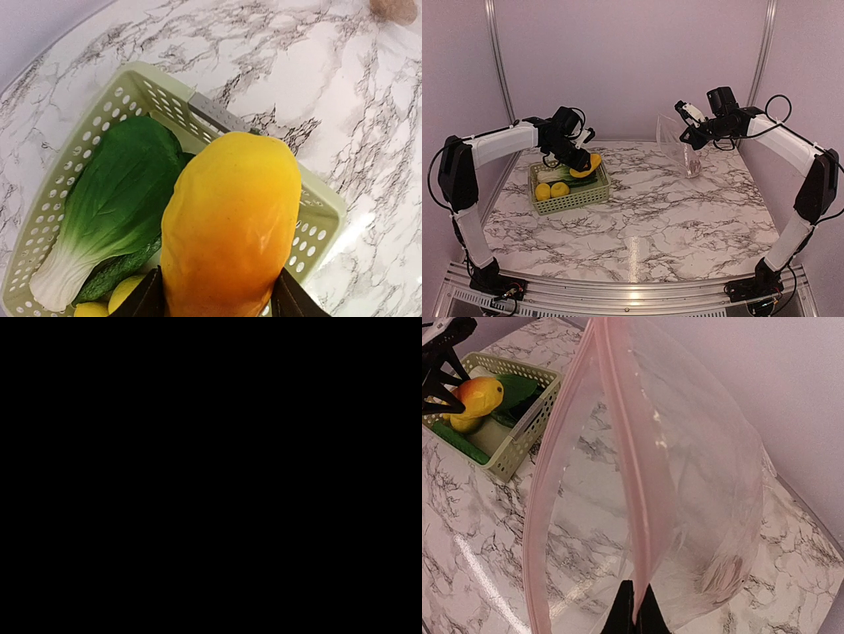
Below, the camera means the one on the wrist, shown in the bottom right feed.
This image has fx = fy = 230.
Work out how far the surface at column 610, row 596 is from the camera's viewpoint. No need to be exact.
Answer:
0.30 m or so.
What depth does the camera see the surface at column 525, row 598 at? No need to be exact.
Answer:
Estimated at 0.29 m.
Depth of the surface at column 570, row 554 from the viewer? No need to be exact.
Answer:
0.32 m, roughly.
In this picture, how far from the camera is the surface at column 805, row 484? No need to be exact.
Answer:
About 0.37 m from the camera.
